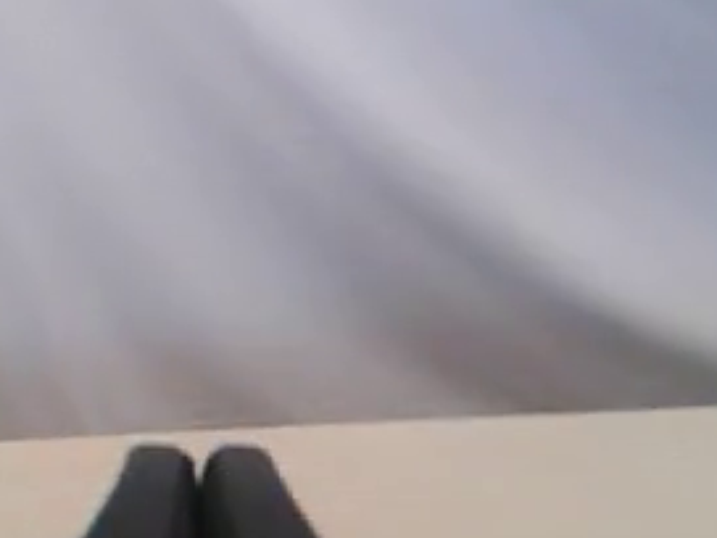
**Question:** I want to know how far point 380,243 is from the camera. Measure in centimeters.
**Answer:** roughly 93.6 centimeters

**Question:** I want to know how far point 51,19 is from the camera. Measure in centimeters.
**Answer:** roughly 91.1 centimeters

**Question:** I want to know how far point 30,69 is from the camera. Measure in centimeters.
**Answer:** roughly 92.6 centimeters

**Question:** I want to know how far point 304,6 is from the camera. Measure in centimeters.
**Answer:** roughly 88.1 centimeters

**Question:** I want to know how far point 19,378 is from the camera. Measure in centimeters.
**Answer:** roughly 101.1 centimeters

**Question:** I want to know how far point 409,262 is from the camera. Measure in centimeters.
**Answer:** roughly 94.0 centimeters

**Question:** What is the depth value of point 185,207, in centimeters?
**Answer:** roughly 94.1 centimeters

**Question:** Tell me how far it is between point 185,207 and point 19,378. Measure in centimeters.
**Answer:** roughly 20.7 centimeters

